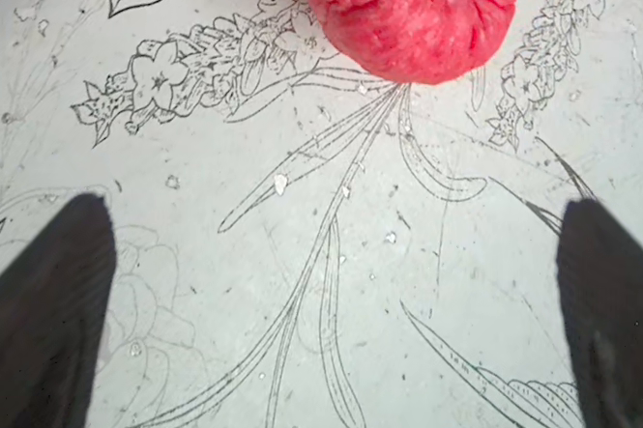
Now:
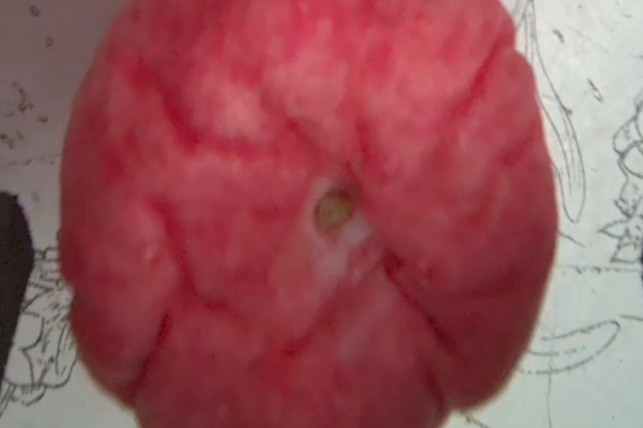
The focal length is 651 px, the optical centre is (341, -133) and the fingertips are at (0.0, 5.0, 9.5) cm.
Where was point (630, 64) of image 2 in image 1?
[515, 32]
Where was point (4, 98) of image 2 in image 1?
out of view
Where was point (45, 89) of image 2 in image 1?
out of view
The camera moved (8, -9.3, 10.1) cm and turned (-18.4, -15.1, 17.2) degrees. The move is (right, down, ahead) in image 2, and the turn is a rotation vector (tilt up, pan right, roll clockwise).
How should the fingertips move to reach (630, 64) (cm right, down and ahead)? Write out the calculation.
In image 1: (515, 32)
Lens distortion: small
Without the rotation = (515, 32) rotated by (18.4, 15.1, -17.2) degrees = (726, -264)
Disparity in y = -264 - 64 = -328 px
Pixels from centre = -264 - (-133) = -131 px
Depth = (focal length · move down - pixels from centre · move ahead) / disparity = (651 · (-9.3) - (-131) · 10.1) / (-328) = (-6054.3 - (-1323.1)) / (-328) = -4731.2 / (-328) = 14.4 cm
Right of the camera ≈ 6.4 cm
Down from the camera ≈ 4.1 cm
Offset = (right, down, depth) - fingertips = (6.4, 4.1, 14.4) - (0.0, 5.0, 9.5) = (6.4, -0.9, 4.9) cm
Would the fingertips close on that exact spot? no
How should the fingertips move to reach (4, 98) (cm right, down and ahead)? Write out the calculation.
In image 1: out of view, so can't triangulate
Depth by eye ≈ 13.0 cm
Right of the camera ≈ -6.7 cm
Down from the camera ≈ 4.3 cm
Offset = (right, down, depth) - fingertips = (-6.7, 4.3, 13.0) - (0.0, 5.0, 9.5) = (-6.7, -0.7, 3.5) cm
Would the fingertips close on that exact spot? no
